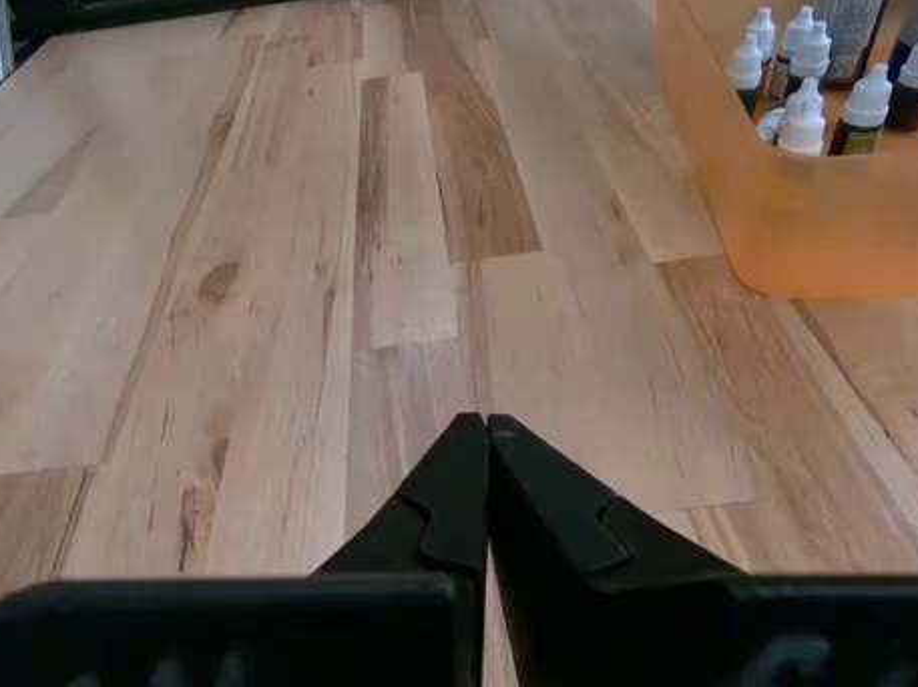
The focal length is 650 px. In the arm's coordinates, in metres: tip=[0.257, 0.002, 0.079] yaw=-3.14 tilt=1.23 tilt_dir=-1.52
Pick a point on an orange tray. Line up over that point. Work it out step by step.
Orange tray: at (902, 221)
Where the gripper would land: (511, 671)
Gap right in the picture ≈ 0.155 m
Gap up in the picture ≈ 0.129 m
Picture right, in the arm's axes = (cos(yaw), sin(yaw)) = (cos(-3.14), sin(-3.14)) = (-1.000, -0.002)
Picture up, in the arm's axes = (-sin(yaw), cos(yaw)) = (0.002, -1.000)
Move = gap right × picture right + gap up × picture up = 0.155 × (-1.000, -0.002) + 0.129 × (0.002, -1.000) = (-0.155, -0.129) m
New position = tip + move = (0.257, 0.002) + (-0.155, -0.129) = (0.102, -0.127) m
Distance to move = √((-0.155)² + (-0.129)²) = 0.202 m
Already lined up (within 0.02 m)? 0.202 ≥ 0.02, so no
